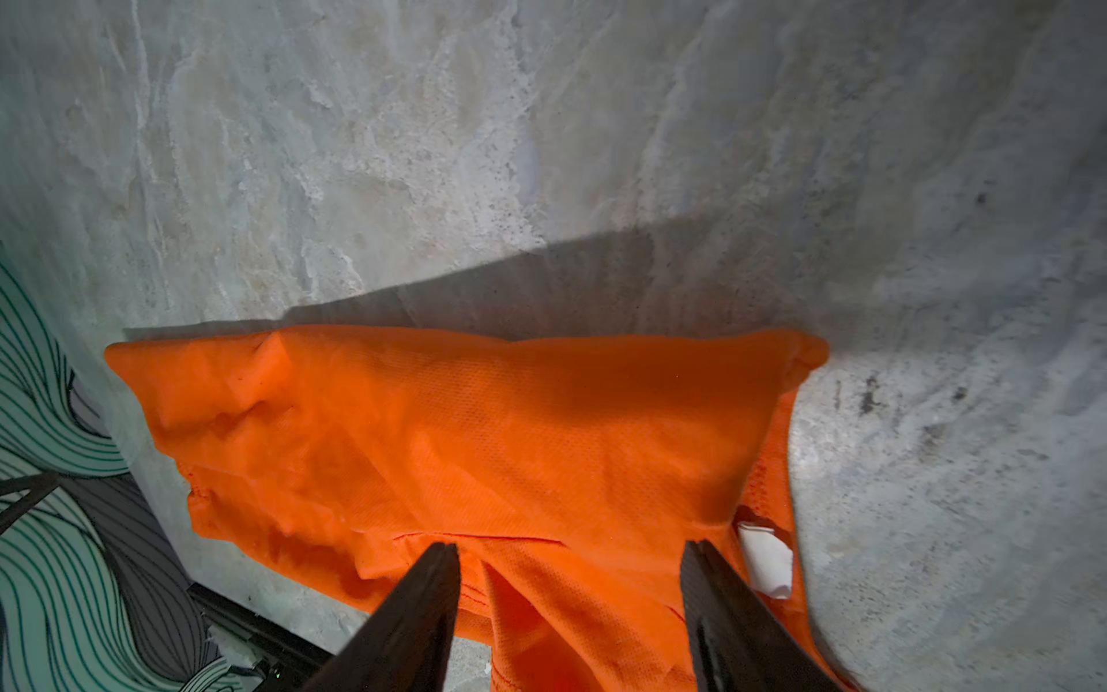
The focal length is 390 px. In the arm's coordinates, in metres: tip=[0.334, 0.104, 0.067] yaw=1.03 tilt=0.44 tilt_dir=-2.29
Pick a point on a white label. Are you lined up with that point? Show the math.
White label: pixel (767, 560)
Where the gripper would land: (600, 490)
Gap right in the image ≈ 0.052 m
Gap up in the image ≈ -0.035 m
Image right, in the arm's axes = (cos(yaw), sin(yaw)) = (cos(1.03), sin(1.03)) = (0.515, 0.857)
Image up, in the arm's axes = (-sin(yaw), cos(yaw)) = (-0.857, 0.515)
Move = gap right · image right + gap up · image up = 0.052 · (0.515, 0.857) + (-0.035) · (-0.857, 0.515) = (0.057, 0.027) m
Target = tip + move = (0.334, 0.104) + (0.057, 0.027) = (0.391, 0.131) m
Length of the move = √(0.057² + 0.027²) = 0.063 m
Lined up (within 0.02 m)? 0.063 ≥ 0.02, so no
